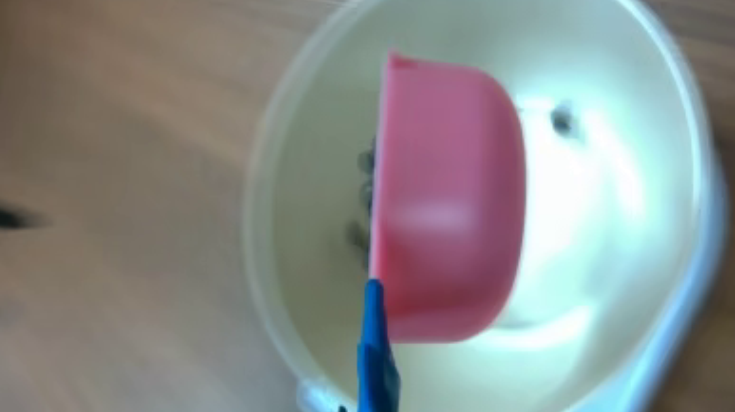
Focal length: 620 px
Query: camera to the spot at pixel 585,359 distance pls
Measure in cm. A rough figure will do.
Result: ~21 centimeters
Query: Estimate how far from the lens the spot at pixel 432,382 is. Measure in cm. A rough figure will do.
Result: ~23 centimeters
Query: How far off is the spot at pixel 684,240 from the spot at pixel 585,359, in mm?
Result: ~66 millimeters
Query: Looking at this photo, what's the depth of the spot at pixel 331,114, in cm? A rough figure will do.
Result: ~27 centimeters
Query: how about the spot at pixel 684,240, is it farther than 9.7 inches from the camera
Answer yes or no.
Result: no
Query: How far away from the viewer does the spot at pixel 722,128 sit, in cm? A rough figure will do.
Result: ~25 centimeters
